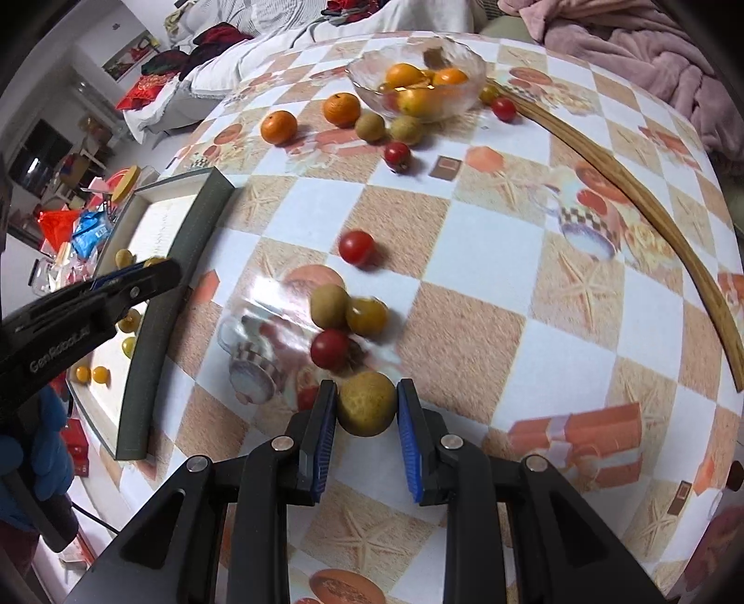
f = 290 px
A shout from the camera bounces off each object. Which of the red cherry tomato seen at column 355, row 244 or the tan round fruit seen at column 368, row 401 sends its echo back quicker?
the tan round fruit
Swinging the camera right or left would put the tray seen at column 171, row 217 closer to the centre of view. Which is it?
left
